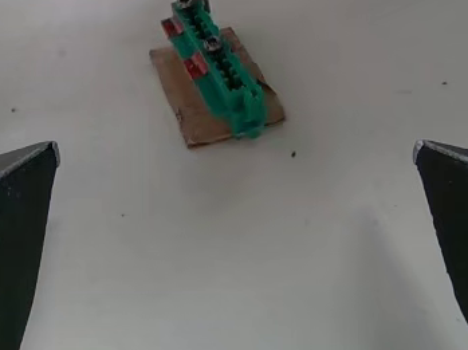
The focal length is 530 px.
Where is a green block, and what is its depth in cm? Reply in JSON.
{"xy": [231, 93], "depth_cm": 13.0}
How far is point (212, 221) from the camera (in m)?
0.12
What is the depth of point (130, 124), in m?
0.15
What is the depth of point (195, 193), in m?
0.13
